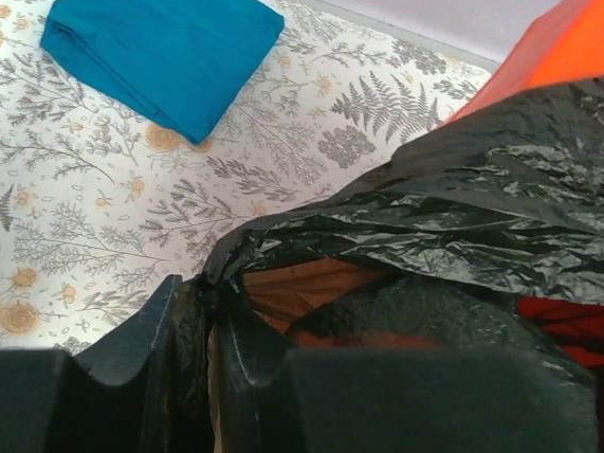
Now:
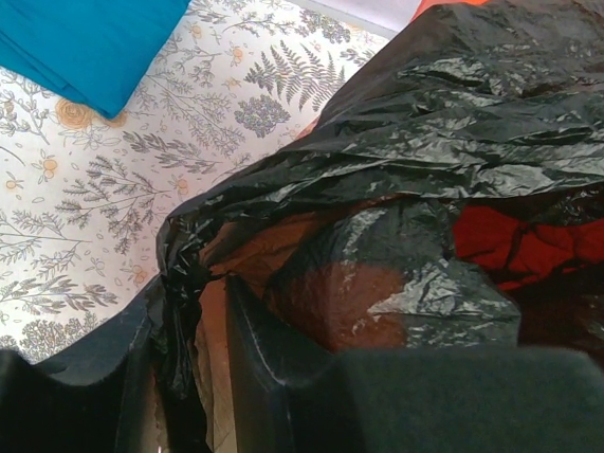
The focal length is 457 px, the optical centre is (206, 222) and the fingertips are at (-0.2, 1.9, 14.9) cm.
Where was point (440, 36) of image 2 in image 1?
[534, 121]
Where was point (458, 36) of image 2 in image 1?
[552, 125]
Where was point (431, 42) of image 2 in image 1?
[524, 124]
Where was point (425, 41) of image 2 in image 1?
[519, 121]
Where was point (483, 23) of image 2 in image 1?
[582, 116]
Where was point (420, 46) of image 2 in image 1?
[513, 123]
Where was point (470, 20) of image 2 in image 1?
[567, 111]
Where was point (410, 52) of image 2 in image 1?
[503, 121]
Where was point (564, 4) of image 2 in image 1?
out of view
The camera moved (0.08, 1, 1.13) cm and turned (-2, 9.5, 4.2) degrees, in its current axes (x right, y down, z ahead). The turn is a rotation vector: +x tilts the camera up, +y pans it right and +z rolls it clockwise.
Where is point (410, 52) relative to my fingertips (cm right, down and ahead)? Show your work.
Match in image 1: (503, 121)
Lens distortion: small
With the camera's turn undone = (503, 121) rotated by (2, -9.5, -4.2) degrees = (399, 96)
Disparity in y = 96 - 52 = 44 px
Pixels from centre = 96 - 222 = -126 px
Depth = (focal length * move down - pixels from centre * move ahead) / disparity = (457 * 1 - (-126) * 1.13) / 44 = (457 - (-142.38)) / 44 = 599.38 / 44 = 13.6 cm
Right of the camera = (x - centre x) * depth / focal length = (410 - 206) * 13.6 / 457 = 6.1 cm
Down from the camera = (y - centre y) * depth / focal length = (52 - 222) * 13.6 / 457 = -5.1 cm
From the fingertips = (right, down, depth) - fingertips = (6.1, -5.1, 13.6) - (-0.2, 1.9, 14.9) = (6.3, -7.0, -1.3) cm
Between the fingers? no
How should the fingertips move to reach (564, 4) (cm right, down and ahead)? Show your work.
Match in image 1: out of view, so can't triangulate
Depth: about 13.7 cm
Right of the camera: about 10.9 cm
Down from the camera: about -6.6 cm
From the fingertips = (right, down, depth) - fingertips = (10.9, -6.6, 13.7) - (-0.2, 1.9, 14.9) = (11.1, -8.5, -1.2) cm
Between the fingers? no
